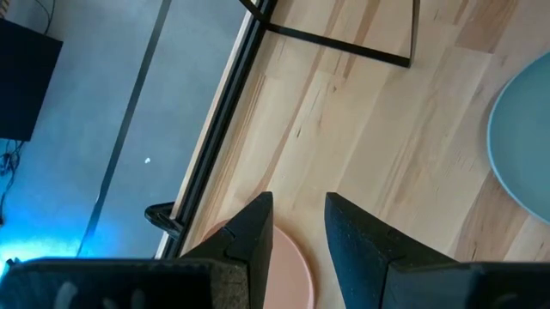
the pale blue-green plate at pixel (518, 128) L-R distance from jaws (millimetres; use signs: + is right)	230
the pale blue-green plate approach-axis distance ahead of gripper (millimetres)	171
